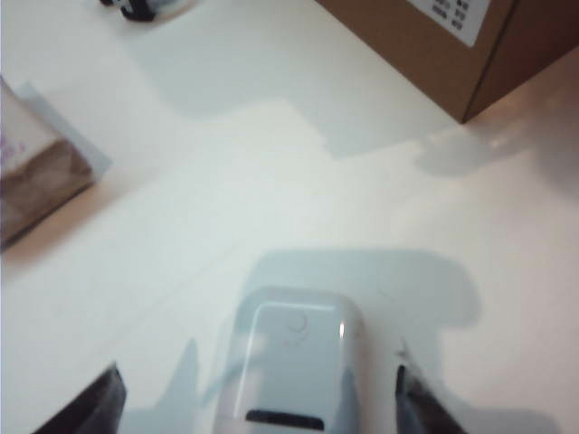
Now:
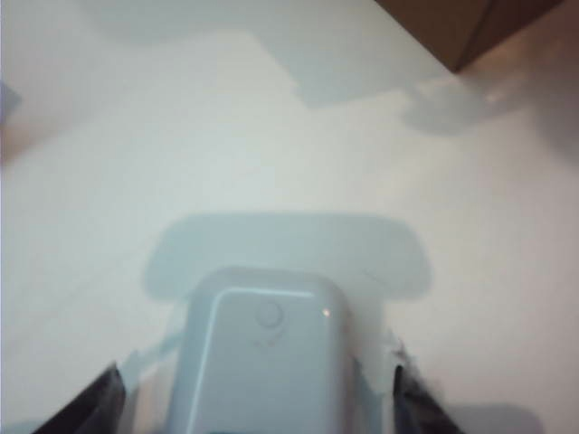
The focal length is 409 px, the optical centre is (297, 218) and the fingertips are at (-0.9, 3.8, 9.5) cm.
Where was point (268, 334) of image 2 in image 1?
[295, 337]
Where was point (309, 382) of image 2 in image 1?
[326, 376]
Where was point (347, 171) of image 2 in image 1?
[367, 209]
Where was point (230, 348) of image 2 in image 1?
[266, 347]
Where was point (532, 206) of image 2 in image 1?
[532, 238]
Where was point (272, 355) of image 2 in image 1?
[298, 354]
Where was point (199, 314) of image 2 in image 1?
[244, 321]
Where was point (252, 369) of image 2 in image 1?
[283, 364]
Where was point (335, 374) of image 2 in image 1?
[347, 370]
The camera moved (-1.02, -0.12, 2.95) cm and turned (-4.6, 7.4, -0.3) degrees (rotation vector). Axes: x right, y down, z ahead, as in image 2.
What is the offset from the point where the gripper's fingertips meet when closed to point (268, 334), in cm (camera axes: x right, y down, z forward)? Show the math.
Same point in image 1: (295, 337)
Lens distortion: small
Without the rotation = (295, 337) rotated by (4.6, -7.4, 0.3) degrees = (242, 303)
Disparity in y = 303 − 334 = -31 px
Pixels from centre = 303 − 218 = 85 px
Depth = (focal length × move down − pixels from centre × move ahead) ÷ disparity = (409 × (-0.12) − 85 × 2.95) ÷ (-31) = (-49.08 − 250.75) ÷ (-31) = -299.83 ÷ (-31) = 9.7 cm
Right of the camera = (x − centre x) × depth ÷ focal length = (268 − 297) × 9.7 ÷ 409 = -0.7 cm
Down from the camera = (y − centre y) × depth ÷ focal length = (334 − 218) × 9.7 ÷ 409 = 2.8 cm
Offset = (right, down, depth) − fingertips = (-0.7, 2.8, 9.7) − (-0.9, 3.8, 9.5) = (0.2, -1.0, 0.2) cm
Between the fingers? maybe
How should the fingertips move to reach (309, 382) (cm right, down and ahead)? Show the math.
Same point in image 1: (326, 376)
Lens distortion: small
Without the rotation = (326, 376) rotated by (4.6, -7.4, 0.3) degrees = (272, 339)
Disparity in y = 339 − 382 = -43 px
Pixels from centre = 339 − 218 = 121 px
Depth = (focal length × move down − pixels from centre × move ahead) ÷ disparity = (409 × (-0.12) − 121 × 2.95) ÷ (-43) = (-49.08 − 356.95) ÷ (-43) = -406.03 ÷ (-43) = 9.4 cm
Right of the camera = (x − centre x) × depth ÷ focal length = (309 − 297) × 9.4 ÷ 409 = 0.3 cm
Down from the camera = (y − centre y) × depth ÷ focal length = (382 − 218) × 9.4 ÷ 409 = 3.8 cm
Offset = (right, down, depth) − fingertips = (0.3, 3.8, 9.4) − (-0.9, 3.8, 9.5) = (1.2, 0.0, -0.1) cm
Between the fingers? yes
